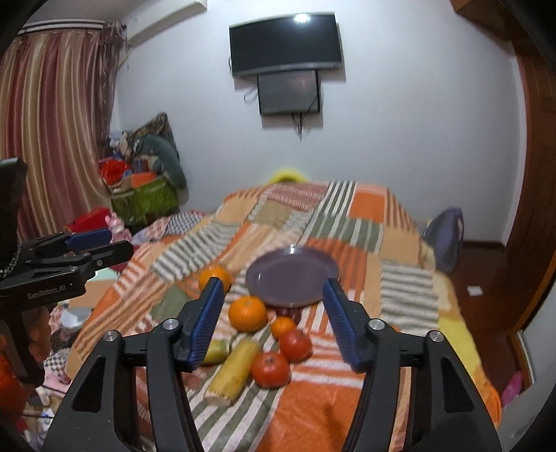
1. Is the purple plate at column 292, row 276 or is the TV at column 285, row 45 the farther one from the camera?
the TV
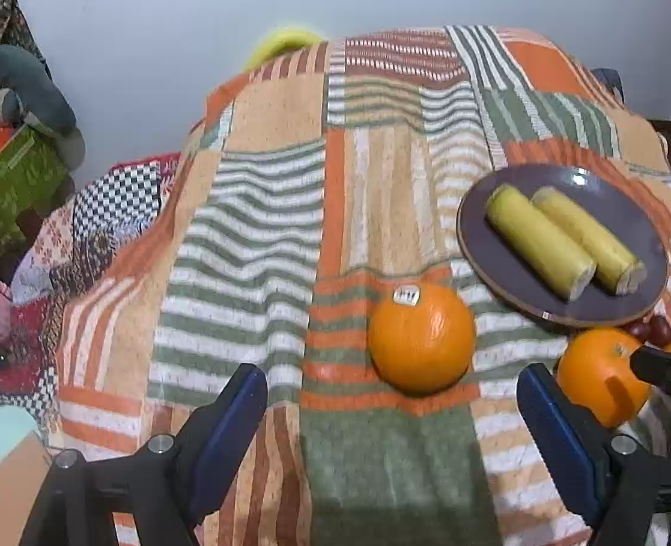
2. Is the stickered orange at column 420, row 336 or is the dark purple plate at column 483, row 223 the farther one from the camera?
the dark purple plate
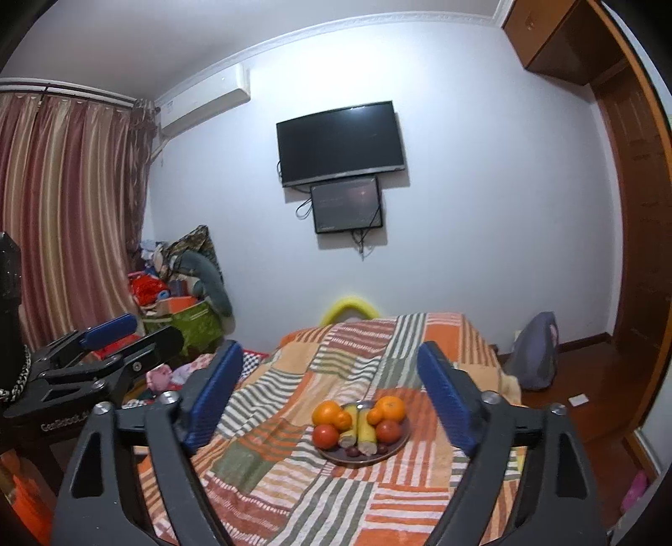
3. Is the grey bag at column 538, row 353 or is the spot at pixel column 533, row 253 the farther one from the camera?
the spot at pixel column 533, row 253
